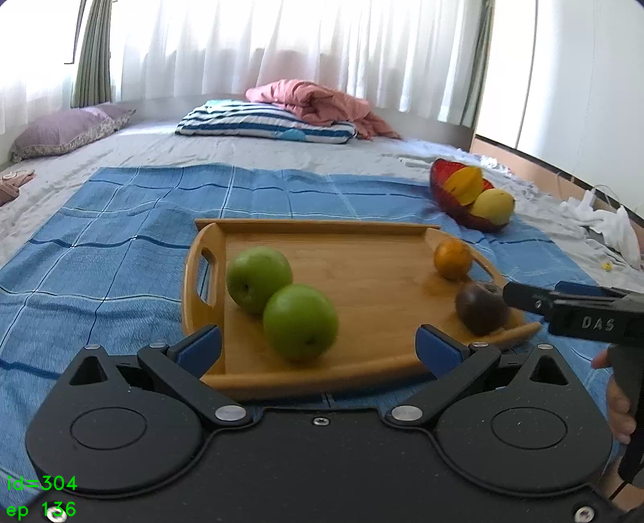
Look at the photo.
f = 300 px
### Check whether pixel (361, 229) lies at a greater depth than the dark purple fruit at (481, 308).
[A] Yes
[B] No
A

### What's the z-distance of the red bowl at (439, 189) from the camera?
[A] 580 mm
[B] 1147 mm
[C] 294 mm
A

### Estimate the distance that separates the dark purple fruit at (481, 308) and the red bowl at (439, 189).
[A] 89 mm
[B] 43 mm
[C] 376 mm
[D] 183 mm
C

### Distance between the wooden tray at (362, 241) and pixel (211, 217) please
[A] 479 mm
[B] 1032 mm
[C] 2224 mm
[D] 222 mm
D

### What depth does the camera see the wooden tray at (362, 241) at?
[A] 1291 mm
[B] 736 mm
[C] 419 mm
C

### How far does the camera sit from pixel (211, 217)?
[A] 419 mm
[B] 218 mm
A

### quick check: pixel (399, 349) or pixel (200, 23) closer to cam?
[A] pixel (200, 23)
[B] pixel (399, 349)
B

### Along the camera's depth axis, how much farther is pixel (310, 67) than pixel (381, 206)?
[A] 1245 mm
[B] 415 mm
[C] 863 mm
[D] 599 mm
C

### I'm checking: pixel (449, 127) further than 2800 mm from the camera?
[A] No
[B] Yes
A

